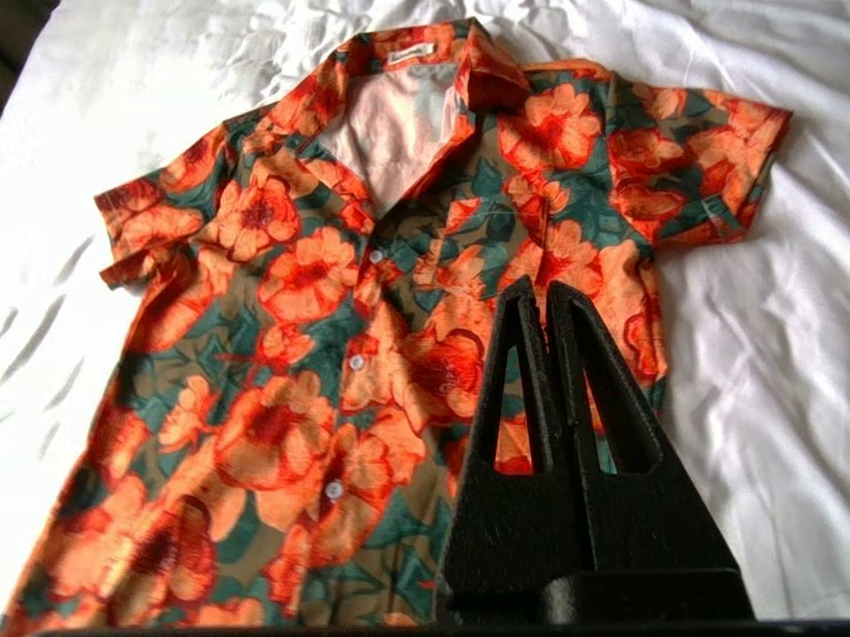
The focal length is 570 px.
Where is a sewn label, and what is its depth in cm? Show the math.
Position in the image: (421, 49)
Edges: (387, 58), (434, 46)
Apparent size = √((434 - 387)² + (58 - 46)²) = 49 px
Physical size ≈ 5.6 cm
Distance from the camera = focal length × physical size / apparent size = 570 × 5.6 / 49 = 65.1 cm
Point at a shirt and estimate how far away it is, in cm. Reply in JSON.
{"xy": [452, 171], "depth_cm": 55.6}
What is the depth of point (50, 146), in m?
0.728
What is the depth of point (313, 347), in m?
0.500
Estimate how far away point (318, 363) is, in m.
0.492
